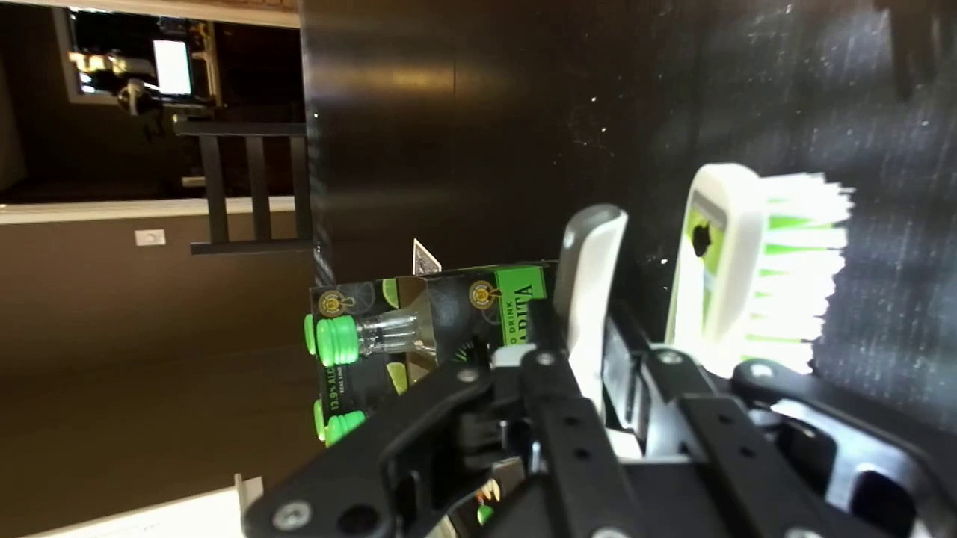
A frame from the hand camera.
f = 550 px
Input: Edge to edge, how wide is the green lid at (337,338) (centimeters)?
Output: about 2.2 cm
